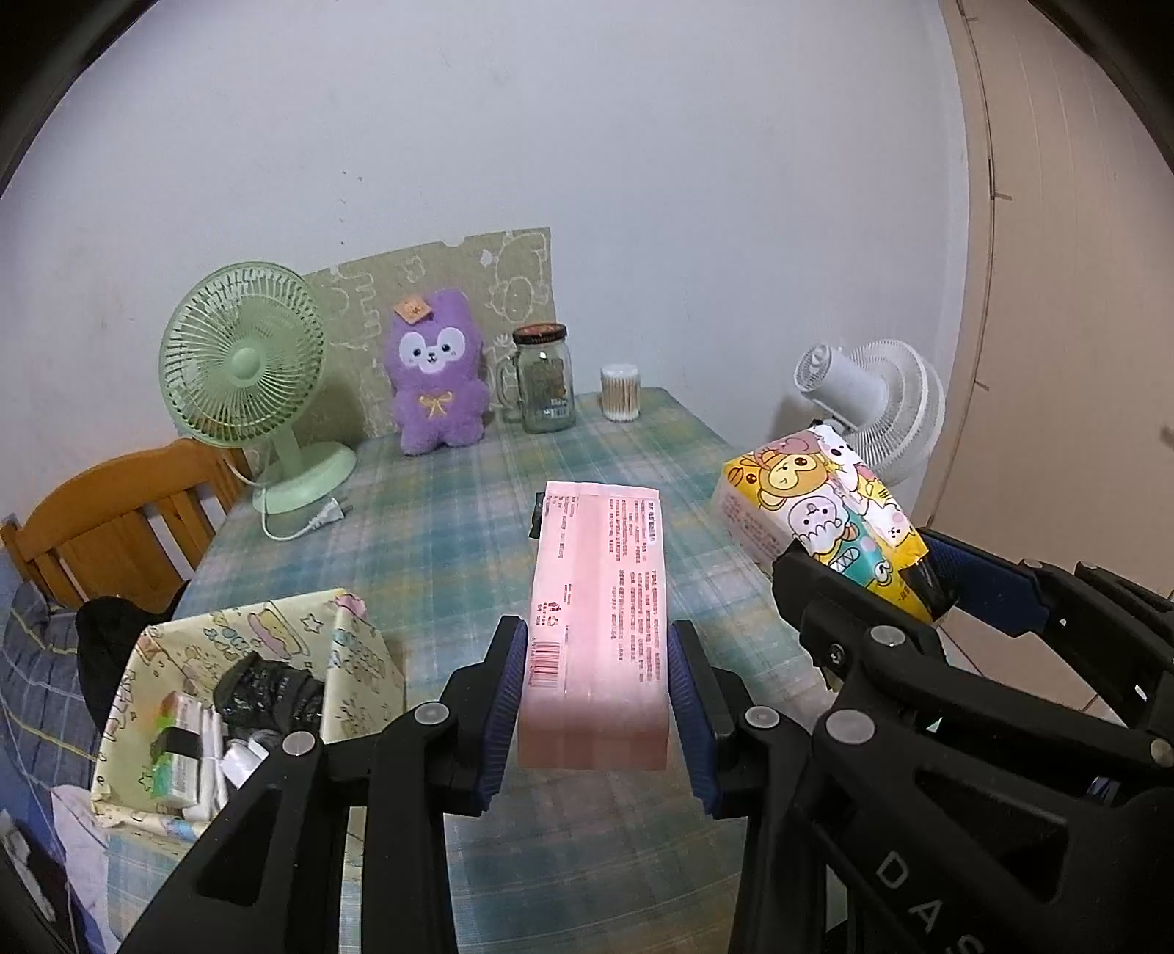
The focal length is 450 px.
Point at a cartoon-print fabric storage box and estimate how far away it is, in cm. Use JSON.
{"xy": [242, 661], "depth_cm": 22.8}
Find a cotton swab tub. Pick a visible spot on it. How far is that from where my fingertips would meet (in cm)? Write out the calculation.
Where the fingertips would meet: pixel (591, 631), depth ≈ 13.1 cm
Cotton swab tub: pixel (619, 393), depth ≈ 62.2 cm
Ahead = object depth − fingertip depth = 62.2 − 13.1 = 49.1 cm
Right of the fingertips ≈ 3.9 cm
Down from the fingertips ≈ -20.4 cm
Total distance = √(ahead² + right² + down²) = √(49.1² + 3.9² + (-20.4)²) = 53.3 cm
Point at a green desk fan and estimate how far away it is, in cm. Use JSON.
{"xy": [246, 382], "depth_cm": 37.1}
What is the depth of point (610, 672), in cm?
11.5
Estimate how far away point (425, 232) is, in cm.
52.5
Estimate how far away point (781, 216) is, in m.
0.639
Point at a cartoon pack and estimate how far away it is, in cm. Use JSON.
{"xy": [821, 514], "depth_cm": 11.0}
